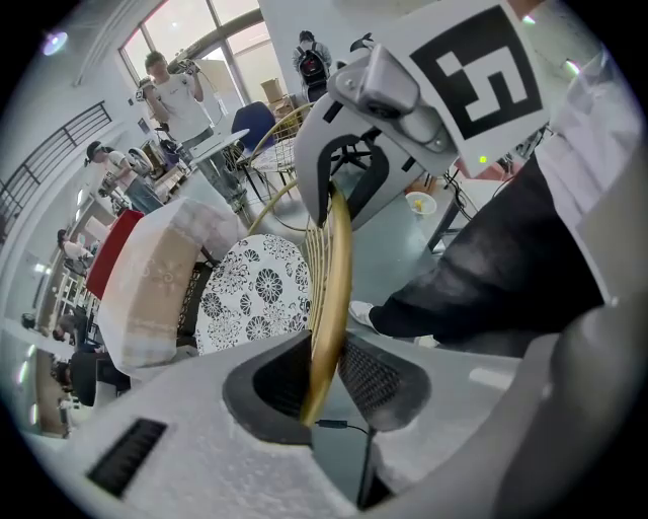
The scene depth at the point at column 443, row 142 is 7.3cm.
The scene depth at the point at column 282, row 150 is 84.3cm.
The scene depth at the point at column 388, row 142 is 9.1cm.
The scene depth at the point at column 222, row 161 is 115.5cm.
The scene depth at the point at column 440, row 165 is 8.9cm.
The scene depth at the point at column 246, row 190 is 153.9cm.
